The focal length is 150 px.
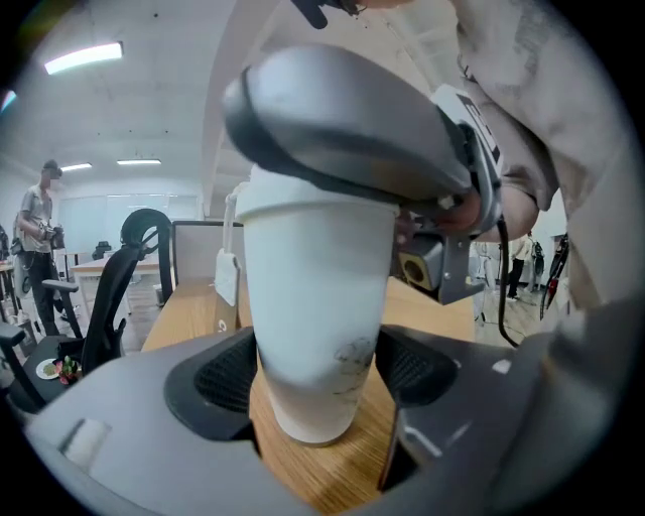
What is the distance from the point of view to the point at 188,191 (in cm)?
360.2

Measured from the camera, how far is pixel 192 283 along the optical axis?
491 millimetres

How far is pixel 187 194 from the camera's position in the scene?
11.741 feet

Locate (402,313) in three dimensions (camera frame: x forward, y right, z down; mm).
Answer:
(327, 200, 140)

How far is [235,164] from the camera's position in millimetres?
4231

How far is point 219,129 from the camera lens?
118.5 centimetres

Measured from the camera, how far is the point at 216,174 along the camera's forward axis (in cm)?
435.3

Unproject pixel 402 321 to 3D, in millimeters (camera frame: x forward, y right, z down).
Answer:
(290, 179, 143)

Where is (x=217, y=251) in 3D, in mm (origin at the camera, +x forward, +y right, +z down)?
(618, -466, -21)

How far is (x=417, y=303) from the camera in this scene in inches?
15.00

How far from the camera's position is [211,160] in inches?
71.80

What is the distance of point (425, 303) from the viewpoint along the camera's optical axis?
1.231ft
